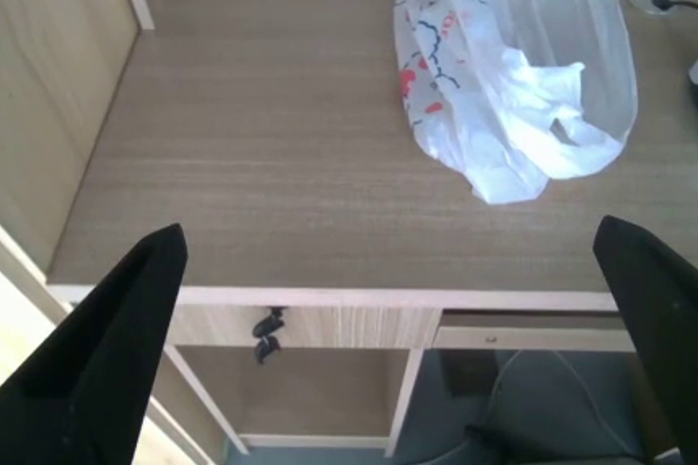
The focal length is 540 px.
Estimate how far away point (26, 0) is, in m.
0.38
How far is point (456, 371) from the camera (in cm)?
108.8
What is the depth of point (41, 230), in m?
0.40
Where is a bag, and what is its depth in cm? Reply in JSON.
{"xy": [474, 62], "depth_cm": 39.3}
